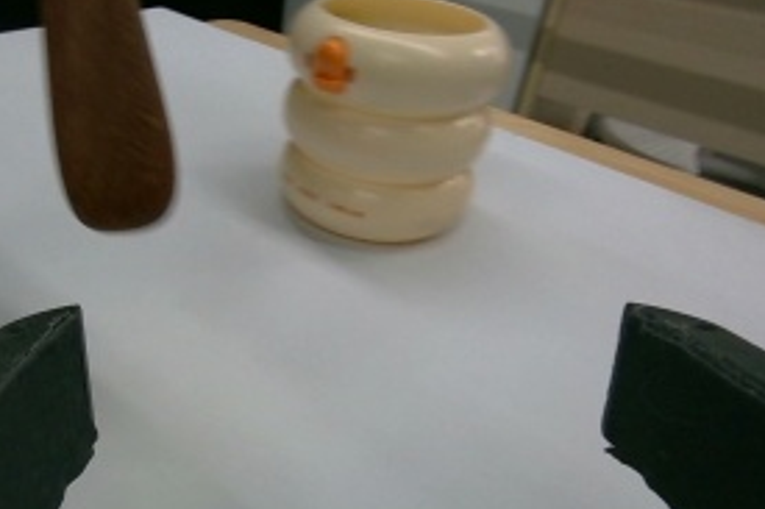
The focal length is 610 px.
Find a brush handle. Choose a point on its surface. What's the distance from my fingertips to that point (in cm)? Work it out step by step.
Where the fingertips would meet: pixel (344, 329), depth ≈ 11.2 cm
Brush handle: pixel (115, 154), depth ≈ 15.0 cm
Forward = object depth − fingertip depth = 15.0 − 11.2 = 3.8 cm
Right of the fingertips ≈ -5.4 cm
Down from the fingertips ≈ -4.1 cm
Total distance = √(forward² + right² + down²) = √(3.8² + (-5.4)² + (-4.1)²) = 7.8 cm
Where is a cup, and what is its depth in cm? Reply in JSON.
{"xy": [399, 54], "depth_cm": 24.5}
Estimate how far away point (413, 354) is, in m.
0.24
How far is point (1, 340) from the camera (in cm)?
8.1
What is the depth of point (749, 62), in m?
1.15
